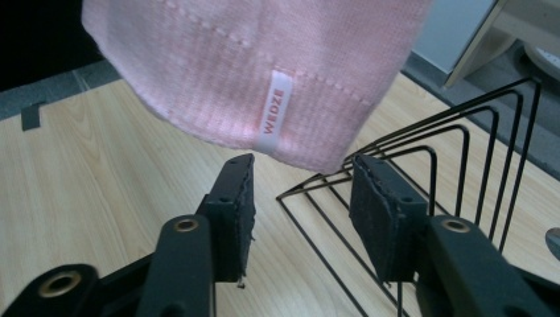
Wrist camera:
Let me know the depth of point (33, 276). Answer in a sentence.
The z-distance from the camera to point (33, 276) is 27.9 cm.
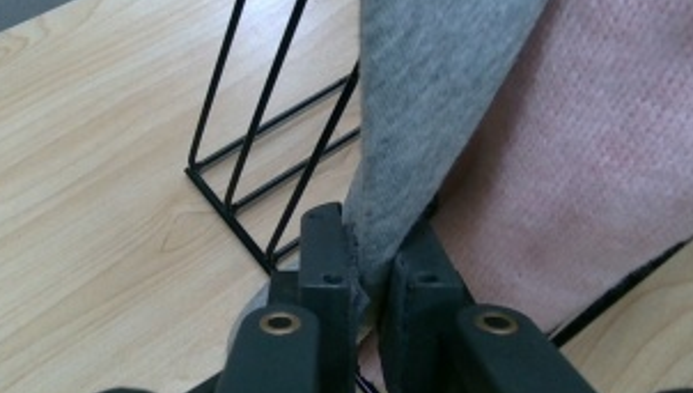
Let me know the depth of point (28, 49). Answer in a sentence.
The z-distance from the camera to point (28, 49) is 27.5 cm.
